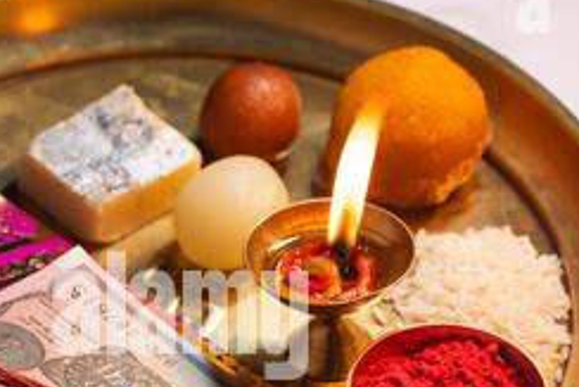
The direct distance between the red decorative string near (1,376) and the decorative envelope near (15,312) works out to 2.8 cm.
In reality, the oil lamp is 4.4 cm wide.
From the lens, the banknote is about 53.8 cm away.
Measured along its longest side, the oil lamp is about 7.5 cm.
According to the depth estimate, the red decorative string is 52.7 cm from the camera.
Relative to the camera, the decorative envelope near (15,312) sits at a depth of 54.9 cm.
